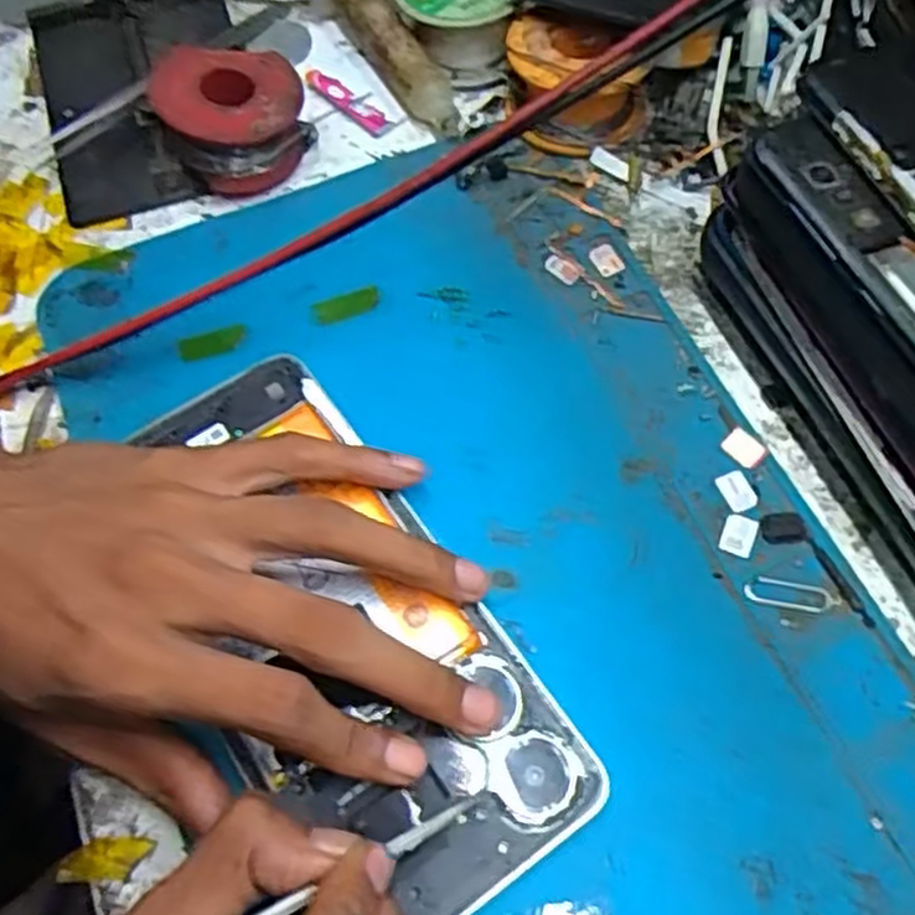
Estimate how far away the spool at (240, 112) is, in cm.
32.5
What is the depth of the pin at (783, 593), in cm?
25.7
